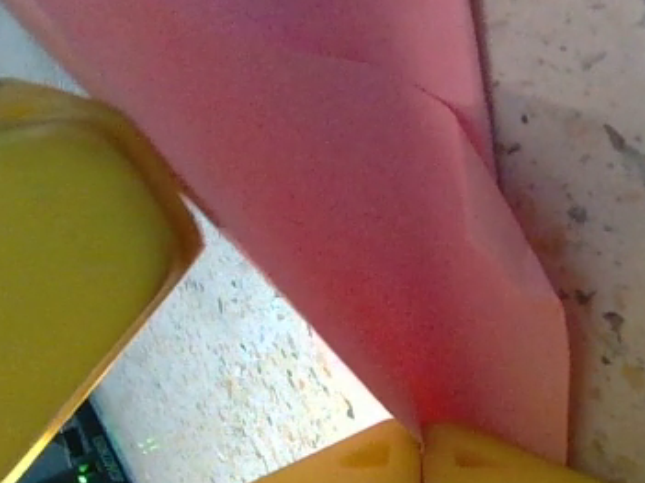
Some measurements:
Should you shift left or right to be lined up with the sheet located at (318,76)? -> left
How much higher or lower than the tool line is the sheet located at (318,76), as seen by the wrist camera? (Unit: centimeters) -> 5.1 cm up
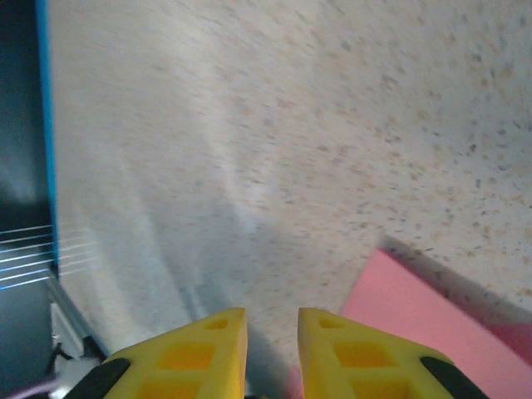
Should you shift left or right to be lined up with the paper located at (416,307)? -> right
